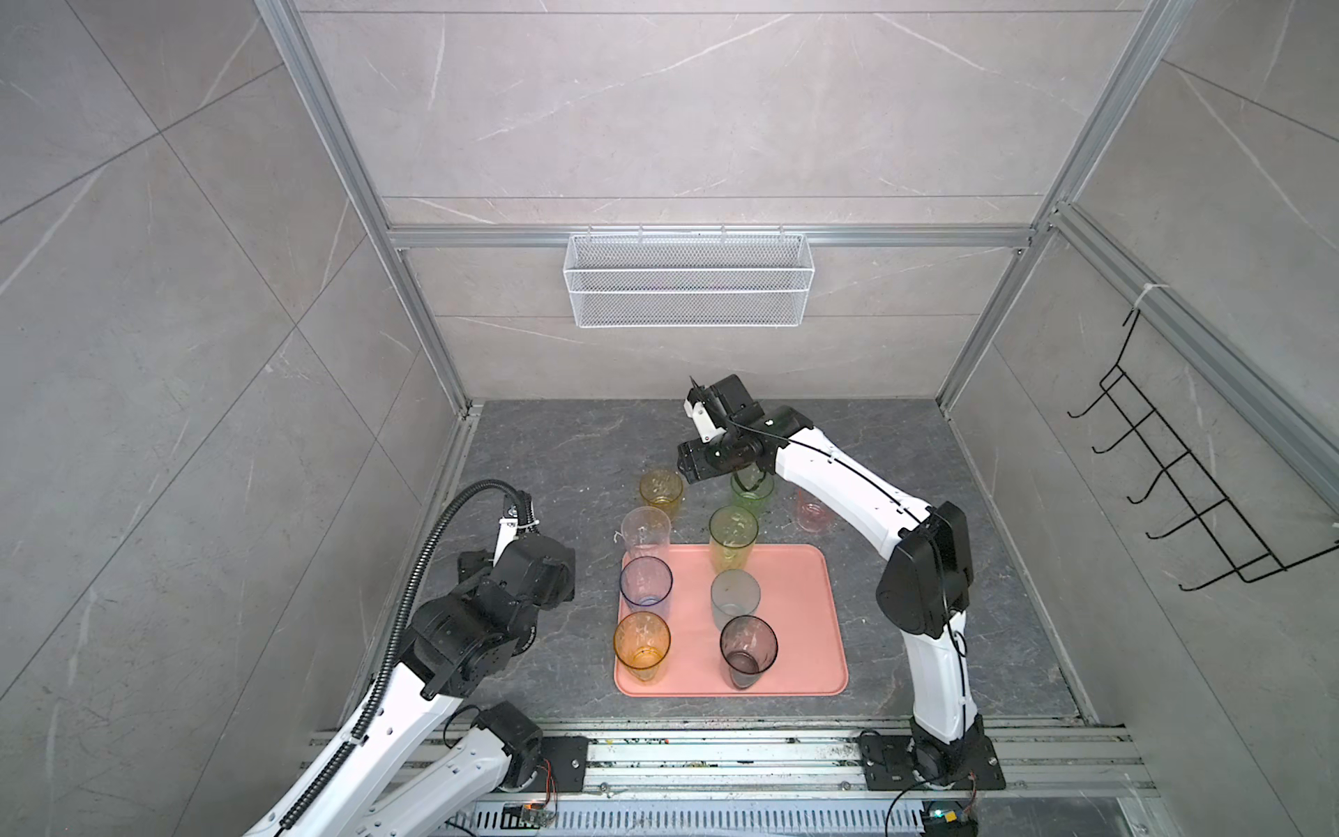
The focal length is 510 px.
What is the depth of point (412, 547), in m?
1.046
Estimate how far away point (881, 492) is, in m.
0.560
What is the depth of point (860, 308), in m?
1.081
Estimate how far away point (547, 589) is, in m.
0.524
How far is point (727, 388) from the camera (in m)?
0.700
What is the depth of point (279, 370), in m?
0.713
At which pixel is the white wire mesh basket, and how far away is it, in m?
(614, 288), 0.904 m
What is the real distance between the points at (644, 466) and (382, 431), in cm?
51.2
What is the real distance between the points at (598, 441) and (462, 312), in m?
0.398
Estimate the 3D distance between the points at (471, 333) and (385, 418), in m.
0.269
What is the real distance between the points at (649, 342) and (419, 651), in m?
0.822
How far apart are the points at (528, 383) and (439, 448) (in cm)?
25.9
